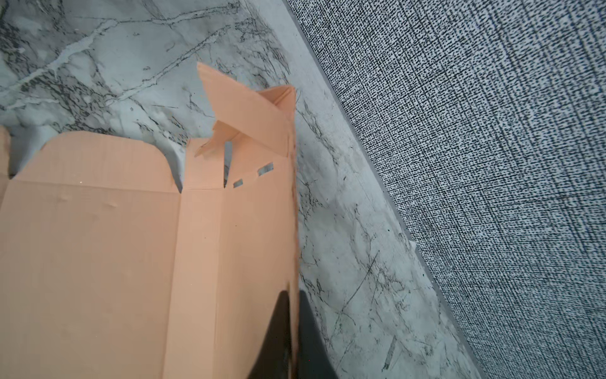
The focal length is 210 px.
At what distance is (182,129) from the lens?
0.211 metres

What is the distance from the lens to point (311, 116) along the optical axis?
0.310 meters

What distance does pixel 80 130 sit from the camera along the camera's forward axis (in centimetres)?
16.9

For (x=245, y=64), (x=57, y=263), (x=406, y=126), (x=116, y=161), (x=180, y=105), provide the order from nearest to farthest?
1. (x=57, y=263)
2. (x=116, y=161)
3. (x=180, y=105)
4. (x=245, y=64)
5. (x=406, y=126)

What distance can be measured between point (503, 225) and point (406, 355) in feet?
0.734

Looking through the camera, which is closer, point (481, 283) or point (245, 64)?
point (245, 64)

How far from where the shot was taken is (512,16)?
0.223 metres

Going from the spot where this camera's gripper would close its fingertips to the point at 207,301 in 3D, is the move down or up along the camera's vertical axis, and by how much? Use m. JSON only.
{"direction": "down", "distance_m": 0.043}

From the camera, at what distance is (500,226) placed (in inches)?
12.18

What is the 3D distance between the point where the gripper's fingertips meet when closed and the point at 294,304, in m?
0.014

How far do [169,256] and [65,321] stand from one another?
6.6 centimetres

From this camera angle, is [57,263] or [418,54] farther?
[418,54]

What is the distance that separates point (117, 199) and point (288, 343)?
0.174 m

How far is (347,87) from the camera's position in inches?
14.53

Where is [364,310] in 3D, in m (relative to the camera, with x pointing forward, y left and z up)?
(0.279, -0.093, -0.159)

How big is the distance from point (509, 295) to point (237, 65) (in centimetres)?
51.9

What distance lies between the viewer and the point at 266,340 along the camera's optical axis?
67mm

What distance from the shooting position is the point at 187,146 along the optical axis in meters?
0.205

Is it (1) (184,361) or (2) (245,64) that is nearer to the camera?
(1) (184,361)

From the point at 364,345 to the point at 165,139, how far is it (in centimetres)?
31.7

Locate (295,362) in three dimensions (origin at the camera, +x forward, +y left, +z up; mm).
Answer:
(67, -1, -53)

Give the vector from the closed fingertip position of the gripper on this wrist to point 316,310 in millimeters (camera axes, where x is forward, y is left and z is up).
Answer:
(148, -27, -86)

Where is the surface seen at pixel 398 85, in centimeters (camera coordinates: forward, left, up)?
(31.9, -15.8, 13.6)

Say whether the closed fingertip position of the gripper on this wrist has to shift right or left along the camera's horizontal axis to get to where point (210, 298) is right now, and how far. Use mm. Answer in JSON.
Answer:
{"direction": "left", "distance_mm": 69}

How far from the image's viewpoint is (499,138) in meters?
0.271

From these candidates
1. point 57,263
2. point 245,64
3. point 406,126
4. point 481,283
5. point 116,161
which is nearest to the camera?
point 57,263

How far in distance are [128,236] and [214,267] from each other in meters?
0.070
